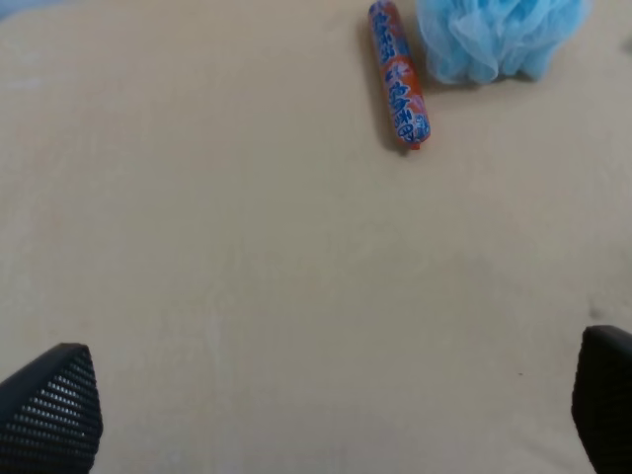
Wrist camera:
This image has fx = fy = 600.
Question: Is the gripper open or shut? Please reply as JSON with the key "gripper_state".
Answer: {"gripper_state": "open"}

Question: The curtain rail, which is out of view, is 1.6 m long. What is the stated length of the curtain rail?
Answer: 1.6 m

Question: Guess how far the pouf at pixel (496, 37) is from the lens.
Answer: approx. 45.2 cm

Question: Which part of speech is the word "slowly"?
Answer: An adverb.

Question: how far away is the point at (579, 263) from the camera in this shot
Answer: approx. 40.4 cm

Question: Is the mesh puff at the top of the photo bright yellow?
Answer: No, it is light blue.

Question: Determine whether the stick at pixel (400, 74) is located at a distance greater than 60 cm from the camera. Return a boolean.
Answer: false

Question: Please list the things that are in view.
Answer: A light blue mesh puff, a narrow item in a blue and red wrapper, and two dark gripper fingers are visible on a beige surface.

